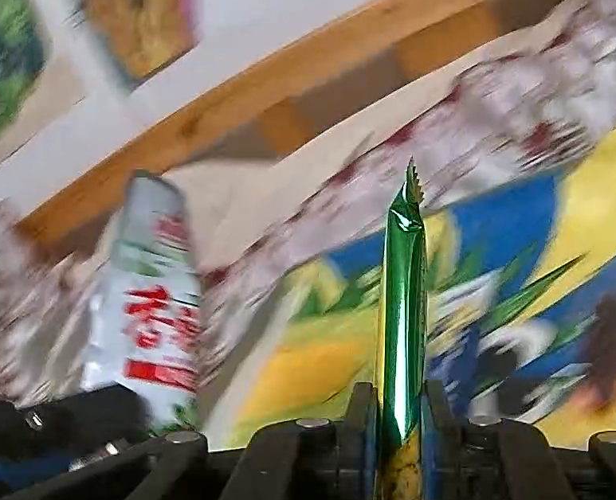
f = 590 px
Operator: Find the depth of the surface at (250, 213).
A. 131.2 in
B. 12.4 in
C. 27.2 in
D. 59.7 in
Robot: C
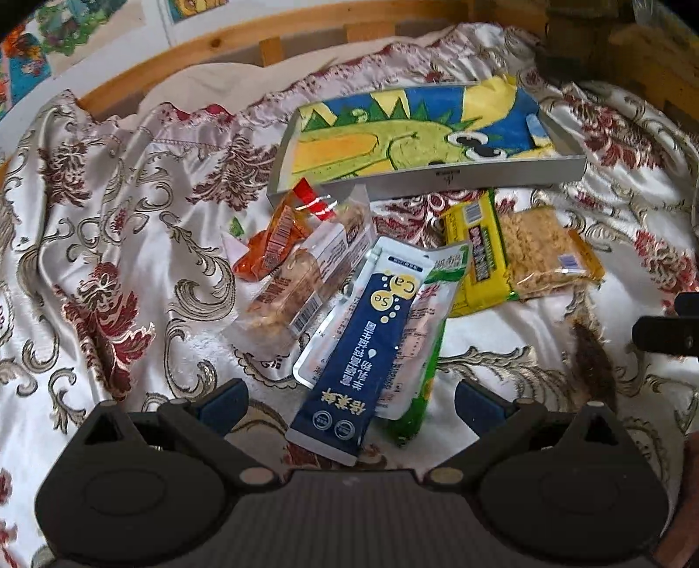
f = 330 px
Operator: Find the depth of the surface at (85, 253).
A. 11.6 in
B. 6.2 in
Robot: A
